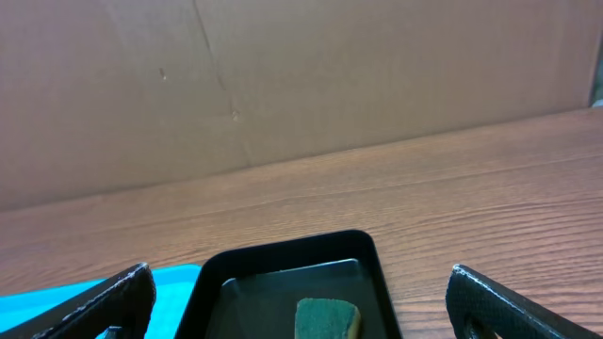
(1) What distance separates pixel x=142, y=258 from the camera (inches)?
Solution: 17.6 inches
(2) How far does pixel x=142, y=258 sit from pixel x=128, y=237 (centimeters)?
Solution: 8.6 centimeters
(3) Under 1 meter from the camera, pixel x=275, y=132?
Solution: yes
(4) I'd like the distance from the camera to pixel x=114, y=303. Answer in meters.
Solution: 0.075 meters
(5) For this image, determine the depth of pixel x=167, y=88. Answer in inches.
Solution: 23.2 inches
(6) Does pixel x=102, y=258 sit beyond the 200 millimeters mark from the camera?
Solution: yes
